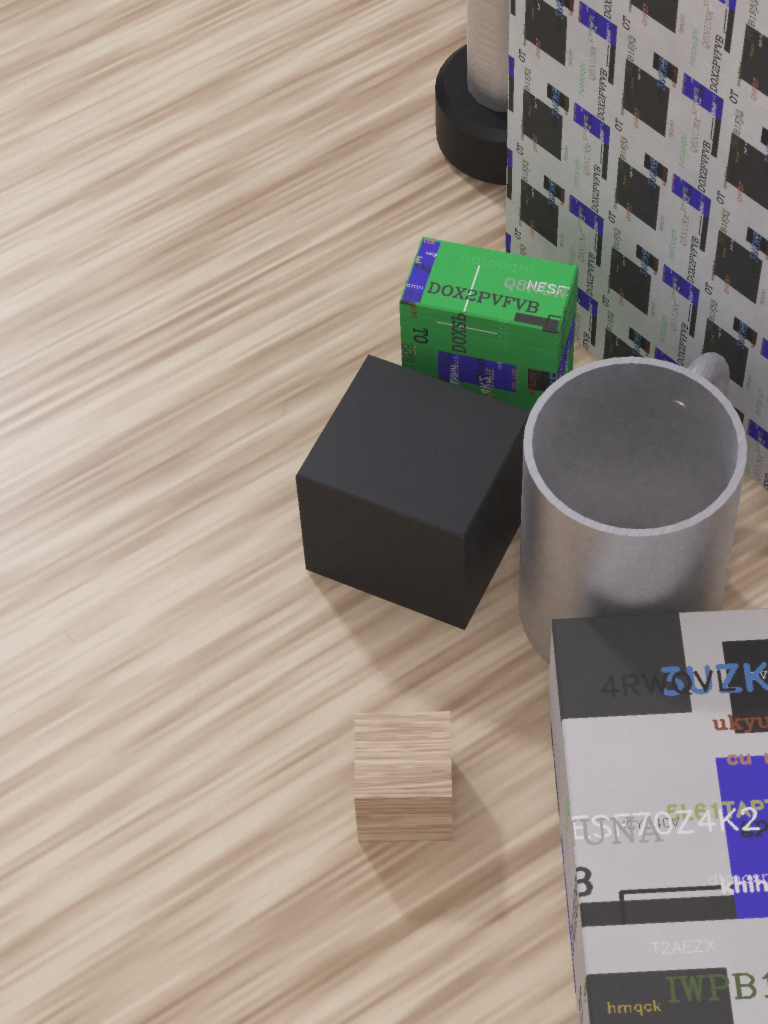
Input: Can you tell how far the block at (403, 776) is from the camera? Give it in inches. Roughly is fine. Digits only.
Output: 32
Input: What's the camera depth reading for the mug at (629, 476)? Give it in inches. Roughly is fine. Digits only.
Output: 35
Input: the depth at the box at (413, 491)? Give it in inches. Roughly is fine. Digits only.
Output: 33
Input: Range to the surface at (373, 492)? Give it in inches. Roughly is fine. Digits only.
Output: 33
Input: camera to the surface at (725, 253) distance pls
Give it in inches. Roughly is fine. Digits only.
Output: 33
